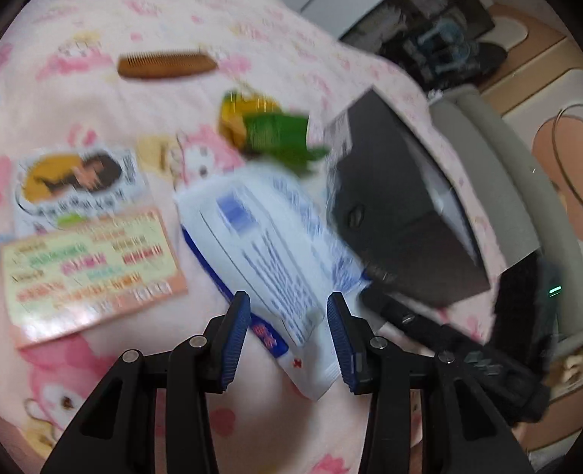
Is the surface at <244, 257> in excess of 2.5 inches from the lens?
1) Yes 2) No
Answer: 1)
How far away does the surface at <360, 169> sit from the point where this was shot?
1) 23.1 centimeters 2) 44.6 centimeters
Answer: 1)
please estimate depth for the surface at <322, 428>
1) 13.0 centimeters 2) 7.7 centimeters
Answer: 1)
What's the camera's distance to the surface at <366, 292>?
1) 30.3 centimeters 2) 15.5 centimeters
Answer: 2)
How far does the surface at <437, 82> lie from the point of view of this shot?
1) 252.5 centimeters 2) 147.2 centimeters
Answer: 2)
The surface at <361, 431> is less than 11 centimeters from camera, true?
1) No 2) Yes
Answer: 1)
